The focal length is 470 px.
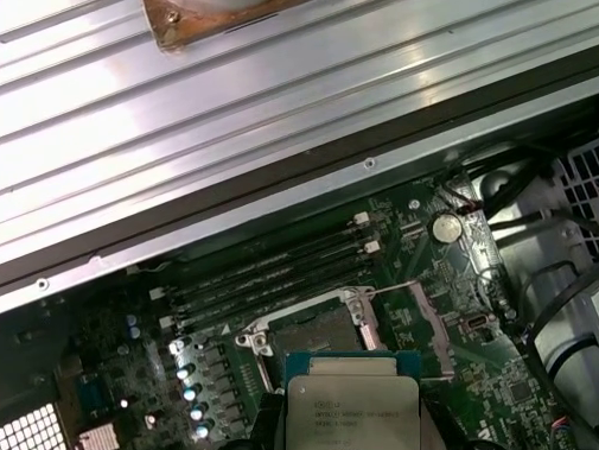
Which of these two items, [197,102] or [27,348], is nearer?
[27,348]

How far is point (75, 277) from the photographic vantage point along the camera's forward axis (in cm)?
18.8

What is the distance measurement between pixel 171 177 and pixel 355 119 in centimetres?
14.5

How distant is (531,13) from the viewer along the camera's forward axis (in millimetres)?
349

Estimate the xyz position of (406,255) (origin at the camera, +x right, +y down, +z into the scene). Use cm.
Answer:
(7.5, 2.2, 32.7)

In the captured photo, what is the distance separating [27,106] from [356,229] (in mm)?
269

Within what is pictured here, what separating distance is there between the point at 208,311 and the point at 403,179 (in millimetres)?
165

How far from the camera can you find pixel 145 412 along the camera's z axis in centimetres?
32.9

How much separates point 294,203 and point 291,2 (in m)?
0.241

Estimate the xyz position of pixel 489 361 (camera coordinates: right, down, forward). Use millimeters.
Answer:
(132, 95, 317)

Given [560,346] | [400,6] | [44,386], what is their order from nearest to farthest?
[44,386], [560,346], [400,6]

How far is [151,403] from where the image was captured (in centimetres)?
32.9

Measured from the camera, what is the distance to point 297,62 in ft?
1.195

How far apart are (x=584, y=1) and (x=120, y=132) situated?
37.1 centimetres

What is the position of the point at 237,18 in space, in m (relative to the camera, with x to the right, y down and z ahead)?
(-0.047, -0.158, 0.362)

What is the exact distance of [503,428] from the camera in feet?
1.024

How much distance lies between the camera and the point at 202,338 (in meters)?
0.329

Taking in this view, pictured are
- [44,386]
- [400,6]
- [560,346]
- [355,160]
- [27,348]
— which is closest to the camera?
[355,160]

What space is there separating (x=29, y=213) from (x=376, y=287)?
266 mm

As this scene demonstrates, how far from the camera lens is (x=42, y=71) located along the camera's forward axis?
369mm

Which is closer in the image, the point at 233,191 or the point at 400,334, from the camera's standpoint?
the point at 233,191

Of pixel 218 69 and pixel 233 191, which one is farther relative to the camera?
pixel 218 69

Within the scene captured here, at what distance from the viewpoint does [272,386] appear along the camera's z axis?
0.322m
